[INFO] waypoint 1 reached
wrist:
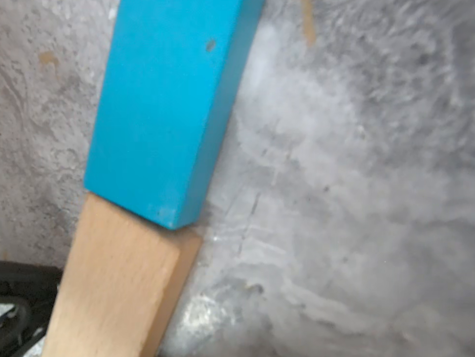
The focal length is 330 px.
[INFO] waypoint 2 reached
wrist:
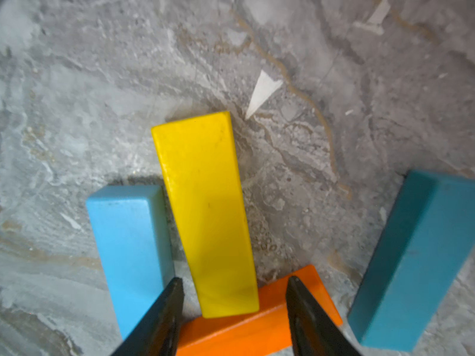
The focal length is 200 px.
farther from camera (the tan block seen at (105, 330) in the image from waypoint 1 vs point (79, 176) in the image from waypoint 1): Point (79, 176) in the image from waypoint 1
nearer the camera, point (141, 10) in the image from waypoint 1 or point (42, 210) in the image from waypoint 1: Point (141, 10) in the image from waypoint 1
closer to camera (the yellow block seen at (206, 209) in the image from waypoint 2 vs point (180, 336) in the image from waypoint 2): The yellow block seen at (206, 209) in the image from waypoint 2
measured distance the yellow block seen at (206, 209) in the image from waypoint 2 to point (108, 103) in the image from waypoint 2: 6 cm
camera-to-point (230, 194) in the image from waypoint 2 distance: 8 cm
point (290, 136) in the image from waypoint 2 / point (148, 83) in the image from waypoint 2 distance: 6 cm
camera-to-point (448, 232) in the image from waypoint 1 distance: 7 cm
